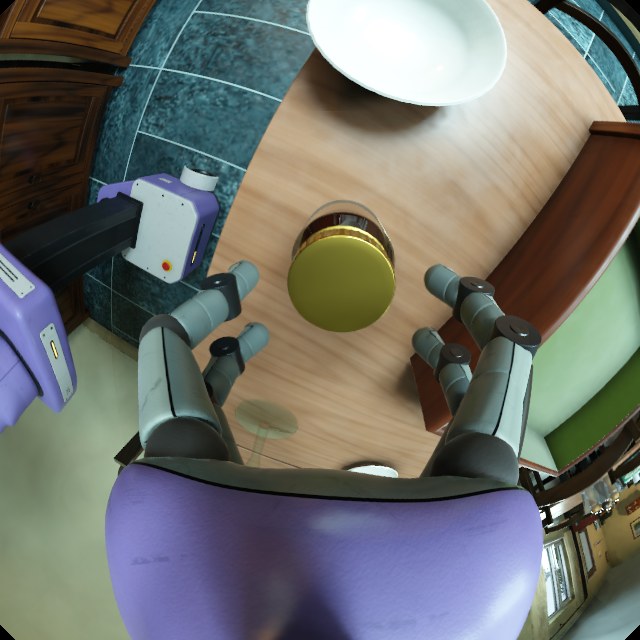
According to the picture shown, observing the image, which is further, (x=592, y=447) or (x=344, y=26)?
(x=592, y=447)

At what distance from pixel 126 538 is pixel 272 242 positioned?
0.25 metres

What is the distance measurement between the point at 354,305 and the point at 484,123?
0.21 metres

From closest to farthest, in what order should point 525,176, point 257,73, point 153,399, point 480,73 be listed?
point 153,399 → point 480,73 → point 525,176 → point 257,73

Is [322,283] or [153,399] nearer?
[153,399]

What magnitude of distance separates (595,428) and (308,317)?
581 millimetres

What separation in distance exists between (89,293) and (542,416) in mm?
2123

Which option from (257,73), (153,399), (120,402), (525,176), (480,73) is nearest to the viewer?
(153,399)

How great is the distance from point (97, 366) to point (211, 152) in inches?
53.76

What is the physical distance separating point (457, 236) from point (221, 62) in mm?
1092

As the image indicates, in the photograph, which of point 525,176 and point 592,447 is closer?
point 525,176

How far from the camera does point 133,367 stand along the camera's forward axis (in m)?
1.36

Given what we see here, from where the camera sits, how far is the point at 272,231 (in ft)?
0.79

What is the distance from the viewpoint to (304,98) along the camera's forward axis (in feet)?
0.56

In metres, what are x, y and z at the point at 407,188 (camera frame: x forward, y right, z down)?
(0.207, 0.077, -0.116)

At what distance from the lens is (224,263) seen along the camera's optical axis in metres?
0.26

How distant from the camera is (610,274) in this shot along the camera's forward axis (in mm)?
195

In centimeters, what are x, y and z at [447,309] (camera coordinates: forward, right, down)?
(26.7, 13.9, -1.1)

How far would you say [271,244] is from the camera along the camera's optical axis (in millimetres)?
248

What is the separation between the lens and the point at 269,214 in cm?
23.2

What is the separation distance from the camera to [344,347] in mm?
308

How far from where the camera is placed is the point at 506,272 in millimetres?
215

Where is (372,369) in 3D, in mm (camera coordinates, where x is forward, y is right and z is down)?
(323, 65, 61)
